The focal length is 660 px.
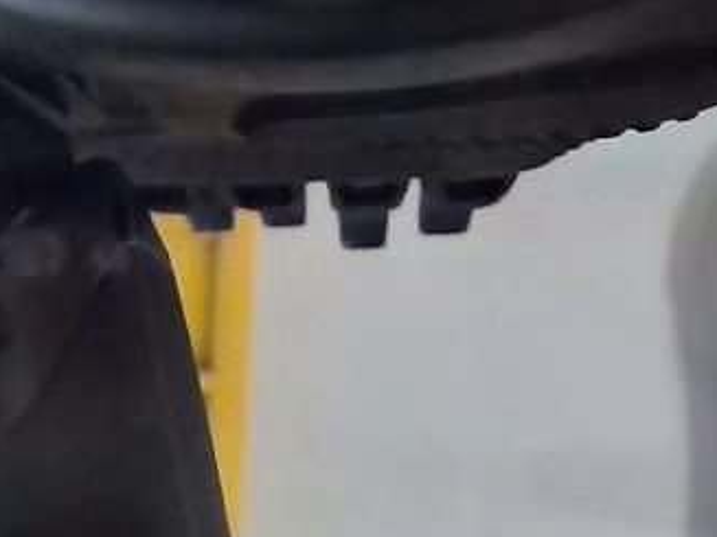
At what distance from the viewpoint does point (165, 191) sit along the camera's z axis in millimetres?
81

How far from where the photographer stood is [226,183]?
3.18 inches

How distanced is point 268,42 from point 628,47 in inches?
1.34

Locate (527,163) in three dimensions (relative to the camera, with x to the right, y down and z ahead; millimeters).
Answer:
(19, -12, 83)

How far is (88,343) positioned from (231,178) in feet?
0.09

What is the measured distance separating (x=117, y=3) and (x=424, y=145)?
0.04 metres

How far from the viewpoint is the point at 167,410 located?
0.07 metres

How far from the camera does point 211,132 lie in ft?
0.23

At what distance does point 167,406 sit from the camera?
0.237 feet

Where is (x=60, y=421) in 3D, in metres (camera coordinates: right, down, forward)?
(-0.030, 0.015, 0.062)

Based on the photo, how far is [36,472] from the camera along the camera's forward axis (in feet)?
0.20

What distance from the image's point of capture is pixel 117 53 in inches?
2.27

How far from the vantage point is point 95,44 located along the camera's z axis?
5.6cm

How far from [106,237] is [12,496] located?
27 millimetres

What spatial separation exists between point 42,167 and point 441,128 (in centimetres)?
4.2

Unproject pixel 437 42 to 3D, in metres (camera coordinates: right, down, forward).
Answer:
(0.007, -0.021, 0.065)

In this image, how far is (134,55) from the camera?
58mm
